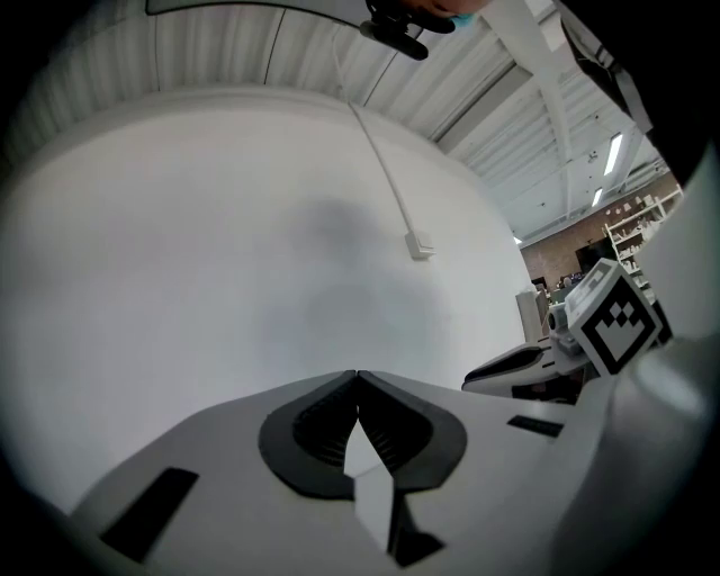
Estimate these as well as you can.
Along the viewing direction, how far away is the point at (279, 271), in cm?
That's 35 centimetres.

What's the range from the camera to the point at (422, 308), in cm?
50 centimetres, roughly.

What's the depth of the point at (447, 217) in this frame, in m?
It's about 0.77 metres away.

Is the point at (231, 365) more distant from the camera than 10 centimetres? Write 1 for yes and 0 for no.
1

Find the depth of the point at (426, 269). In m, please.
Around 0.57 metres.

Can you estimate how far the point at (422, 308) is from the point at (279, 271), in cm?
About 41 centimetres apart.

